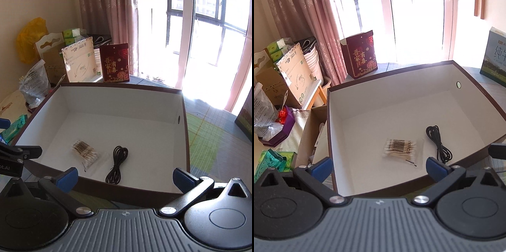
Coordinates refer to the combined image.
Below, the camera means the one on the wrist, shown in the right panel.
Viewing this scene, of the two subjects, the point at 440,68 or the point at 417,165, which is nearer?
the point at 417,165

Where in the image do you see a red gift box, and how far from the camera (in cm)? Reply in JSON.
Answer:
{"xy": [361, 54], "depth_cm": 45.2}

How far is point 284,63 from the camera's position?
75.3cm

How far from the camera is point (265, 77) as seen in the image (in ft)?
2.349

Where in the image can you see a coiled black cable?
(439,143)

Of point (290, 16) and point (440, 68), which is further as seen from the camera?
point (290, 16)

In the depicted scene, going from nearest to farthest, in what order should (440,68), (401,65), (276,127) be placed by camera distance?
(440,68)
(401,65)
(276,127)

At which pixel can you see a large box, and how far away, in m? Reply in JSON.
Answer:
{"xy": [421, 73], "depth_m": 0.350}

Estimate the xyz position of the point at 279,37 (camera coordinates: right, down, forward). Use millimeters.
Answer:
(-1207, -1054, 1166)

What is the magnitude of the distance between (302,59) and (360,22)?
0.801 meters

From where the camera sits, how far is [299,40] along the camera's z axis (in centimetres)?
114.8

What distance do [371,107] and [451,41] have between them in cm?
150.6

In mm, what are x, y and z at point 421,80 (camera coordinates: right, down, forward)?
(112, -123, 369)

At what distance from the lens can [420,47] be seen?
4.833 ft

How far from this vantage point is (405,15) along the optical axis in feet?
3.860

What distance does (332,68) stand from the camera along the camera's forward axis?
1450mm

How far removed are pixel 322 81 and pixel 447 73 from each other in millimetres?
1399

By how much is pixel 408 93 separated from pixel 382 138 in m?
0.148

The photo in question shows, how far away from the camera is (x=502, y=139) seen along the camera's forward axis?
19.9cm

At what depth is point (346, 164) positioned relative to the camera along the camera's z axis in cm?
30.2
